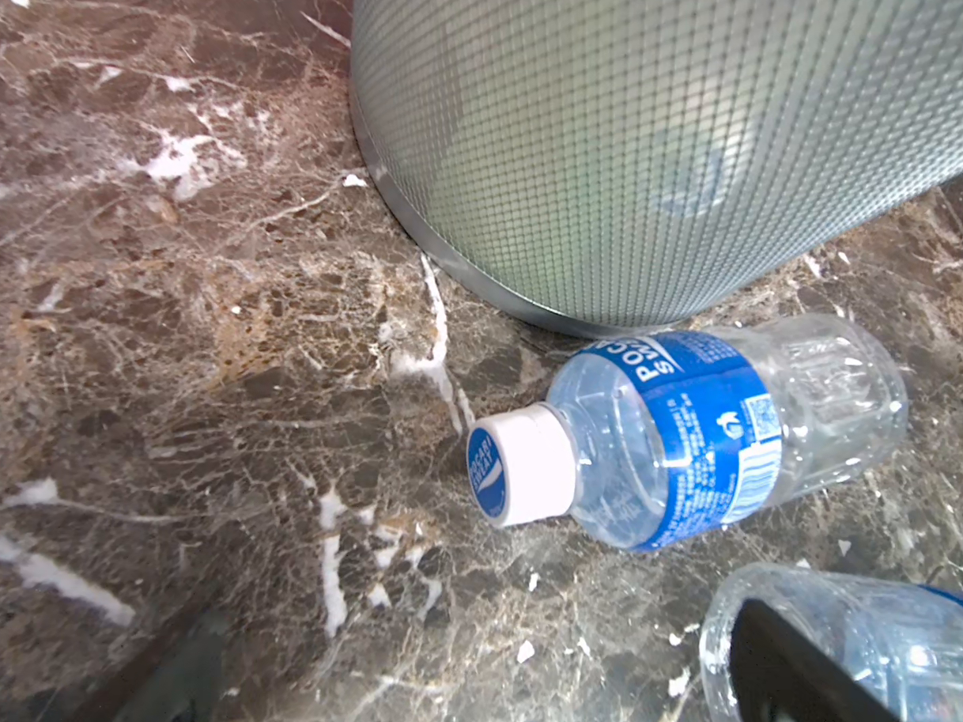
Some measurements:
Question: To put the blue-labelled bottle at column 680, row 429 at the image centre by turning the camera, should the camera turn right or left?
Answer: right

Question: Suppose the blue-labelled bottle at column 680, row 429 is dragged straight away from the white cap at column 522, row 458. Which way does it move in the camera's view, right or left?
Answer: right

